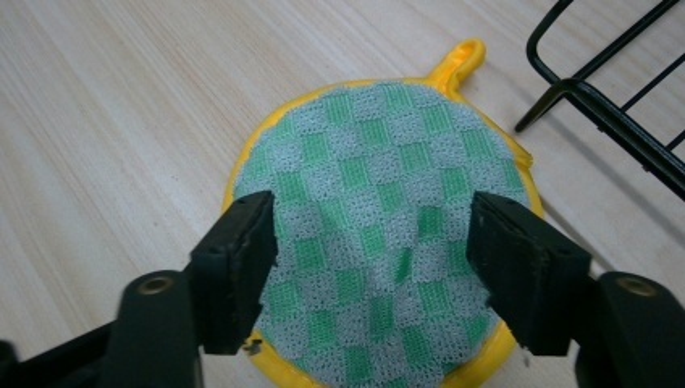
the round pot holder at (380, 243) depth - 0.11 metres
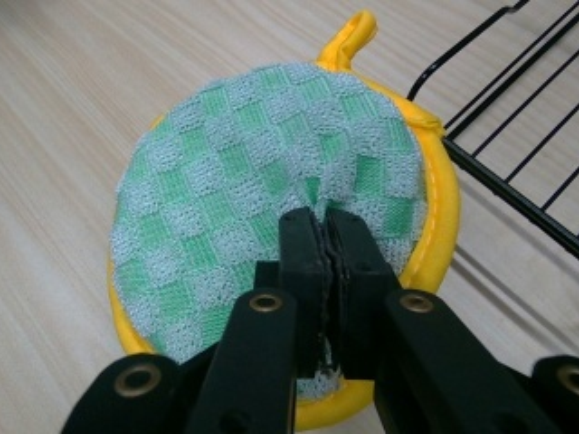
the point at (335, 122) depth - 0.10 metres
